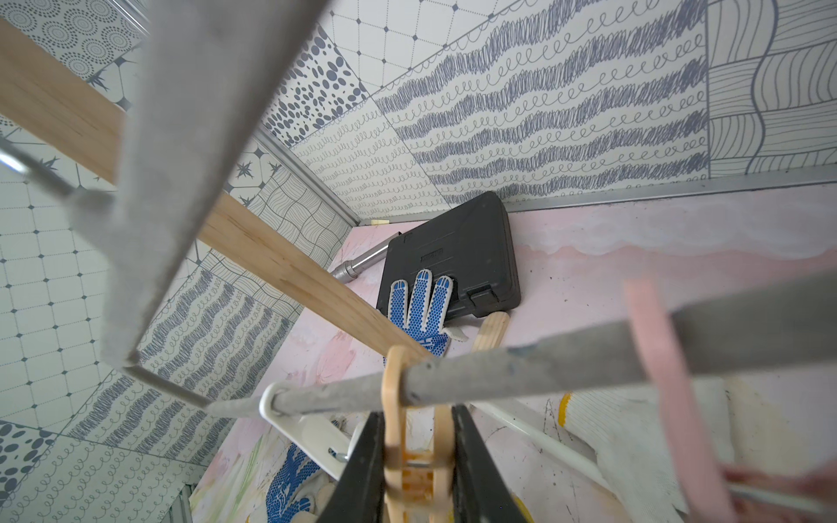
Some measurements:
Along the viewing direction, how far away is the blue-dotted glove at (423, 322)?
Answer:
Maybe 43.3 cm.
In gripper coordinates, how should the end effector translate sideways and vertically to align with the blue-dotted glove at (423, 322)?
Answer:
Shift 1.0 cm right and 18.7 cm down.
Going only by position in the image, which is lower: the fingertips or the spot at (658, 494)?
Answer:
In the image, the spot at (658, 494) appears lower than the fingertips.
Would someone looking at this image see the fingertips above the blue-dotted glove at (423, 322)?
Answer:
No.
